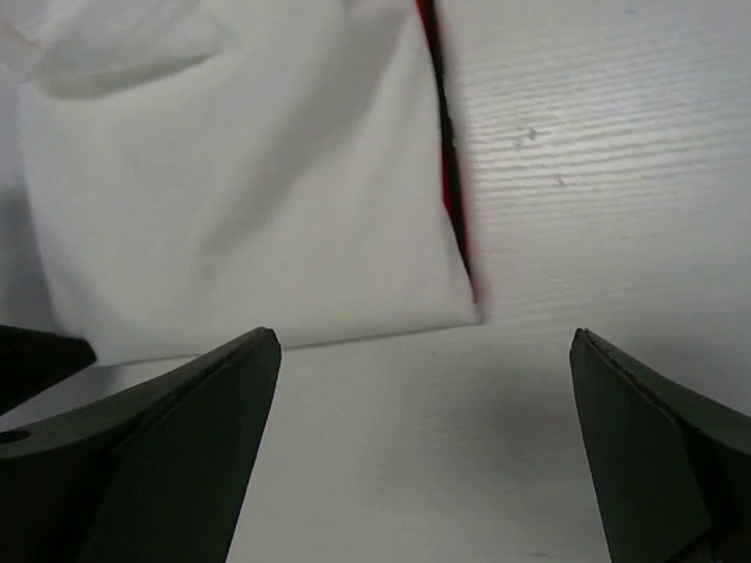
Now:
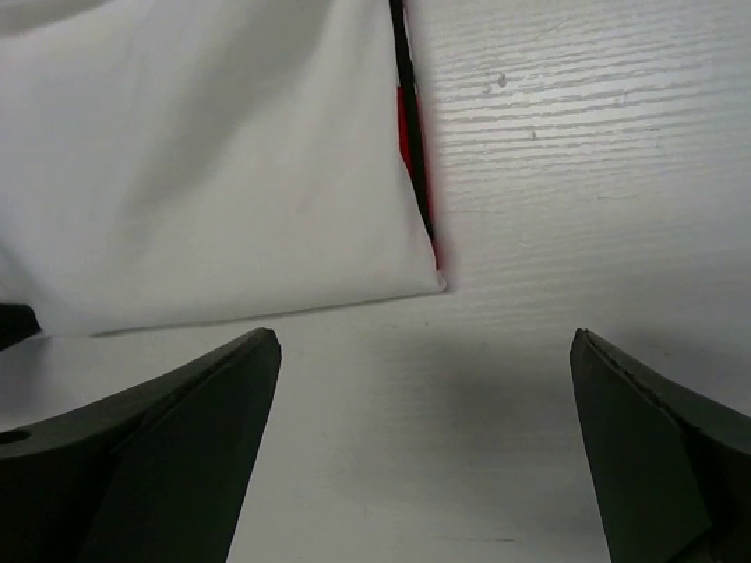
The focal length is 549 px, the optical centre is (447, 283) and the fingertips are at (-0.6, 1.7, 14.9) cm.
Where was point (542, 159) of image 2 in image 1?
[568, 204]
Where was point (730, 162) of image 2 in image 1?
[738, 205]
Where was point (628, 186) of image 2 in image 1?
[647, 227]
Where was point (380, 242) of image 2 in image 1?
[422, 278]
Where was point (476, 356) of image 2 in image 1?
[509, 382]
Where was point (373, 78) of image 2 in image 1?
[418, 134]
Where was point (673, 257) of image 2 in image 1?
[688, 290]
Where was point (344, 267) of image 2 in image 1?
[389, 300]
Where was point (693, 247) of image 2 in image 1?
[706, 282]
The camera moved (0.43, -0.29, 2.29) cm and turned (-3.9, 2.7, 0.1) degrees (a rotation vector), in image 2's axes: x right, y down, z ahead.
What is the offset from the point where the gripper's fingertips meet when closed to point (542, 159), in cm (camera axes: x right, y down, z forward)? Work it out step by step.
In image 1: (568, 204)
Lens distortion: small
With the camera's turn undone = (568, 204) rotated by (3.9, -2.7, -0.1) degrees = (542, 166)
Parallax in y = 166 - 159 = 7 px, too small to triangulate
Depth by eye ≈ 19.2 cm
Right of the camera = (x - centre x) · depth / focal length = (542 - 447) · 19.2 / 549 = 3.3 cm
Down from the camera = (y - centre y) · depth / focal length = (159 - 283) · 19.2 / 549 = -4.3 cm
From the fingertips = (right, down, depth) - fingertips = (3.3, -4.3, 19.2) - (-0.6, 1.7, 14.9) = (3.9, -6.0, 4.3) cm
If I closed now, would that point be between the fingertips? no
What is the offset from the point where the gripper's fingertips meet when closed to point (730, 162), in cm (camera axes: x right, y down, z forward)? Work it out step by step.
In image 1: (738, 205)
Lens distortion: small
With the camera's turn undone = (738, 205) rotated by (3.9, -2.7, -0.1) degrees = (709, 168)
Parallax in x = 709 - 730 = -21 px
Pixels from centre = 709 - 447 = 262 px
Depth = (focal length · move right - pixels from centre · move ahead) / parallax = (549 · 0.43 - 262 · 2.29) / (-21) = (236.07 - 599.98) / (-21) = -363.91 / (-21) = 17.3 cm
Right of the camera = (x - centre x) · depth / focal length = (730 - 447) · 17.3 / 549 = 8.9 cm
Down from the camera = (y - centre y) · depth / focal length = (162 - 283) · 17.3 / 549 = -3.8 cm
From the fingertips = (right, down, depth) - fingertips = (8.9, -3.8, 17.3) - (-0.6, 1.7, 14.9) = (9.5, -5.5, 2.4) cm
If I closed now, would that point be between the fingertips? no
